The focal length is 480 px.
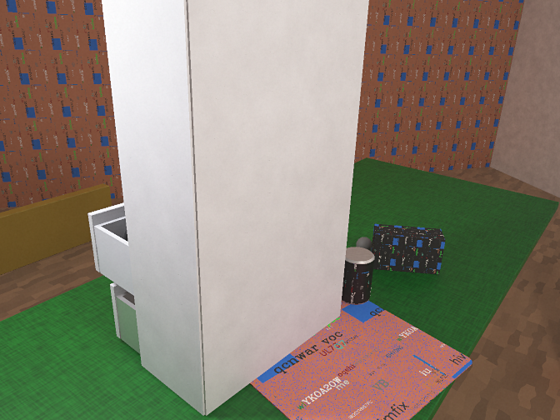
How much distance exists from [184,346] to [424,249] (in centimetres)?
66.7

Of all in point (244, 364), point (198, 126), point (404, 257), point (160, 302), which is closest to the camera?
point (198, 126)

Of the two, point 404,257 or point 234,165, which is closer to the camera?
point 234,165

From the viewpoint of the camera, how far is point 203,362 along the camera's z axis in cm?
72.2

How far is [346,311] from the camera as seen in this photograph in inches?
40.61

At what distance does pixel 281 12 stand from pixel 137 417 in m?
0.64

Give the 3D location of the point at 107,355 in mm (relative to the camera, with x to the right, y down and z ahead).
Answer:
(-317, 267, 894)

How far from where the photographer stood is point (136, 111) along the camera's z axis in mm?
650

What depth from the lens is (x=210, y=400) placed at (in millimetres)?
761

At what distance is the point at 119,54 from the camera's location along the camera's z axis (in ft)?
2.10

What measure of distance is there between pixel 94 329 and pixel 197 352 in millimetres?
343

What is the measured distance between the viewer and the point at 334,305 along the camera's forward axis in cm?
98.4

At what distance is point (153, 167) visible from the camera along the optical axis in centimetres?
66.0

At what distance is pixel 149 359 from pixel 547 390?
1.82 metres

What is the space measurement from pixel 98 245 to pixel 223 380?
1.085 feet

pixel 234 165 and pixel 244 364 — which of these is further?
pixel 244 364

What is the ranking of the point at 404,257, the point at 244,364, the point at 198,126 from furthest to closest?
the point at 404,257 > the point at 244,364 > the point at 198,126

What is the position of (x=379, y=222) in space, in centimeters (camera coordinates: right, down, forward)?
(30.8, 4.0, 146.8)

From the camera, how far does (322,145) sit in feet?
2.59

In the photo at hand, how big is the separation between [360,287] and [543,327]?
1801 millimetres

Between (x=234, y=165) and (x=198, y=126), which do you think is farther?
(x=234, y=165)

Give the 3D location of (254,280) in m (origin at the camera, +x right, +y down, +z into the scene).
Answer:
(-0.040, 0.111, 0.758)

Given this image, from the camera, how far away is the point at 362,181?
181.8 cm
